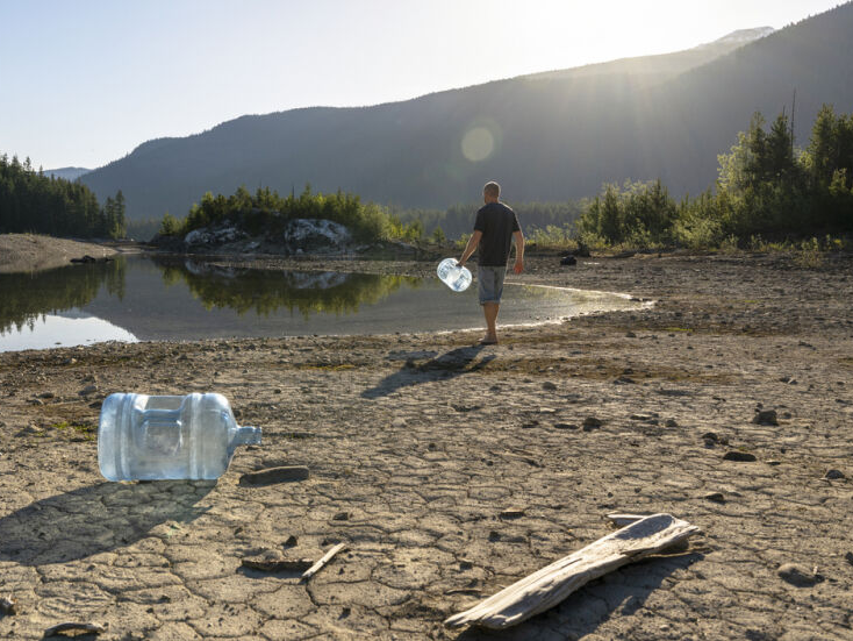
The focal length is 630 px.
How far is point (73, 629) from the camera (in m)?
2.480
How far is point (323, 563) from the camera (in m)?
3.010
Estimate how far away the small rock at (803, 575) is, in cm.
281.6
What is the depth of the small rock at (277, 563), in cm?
301.6
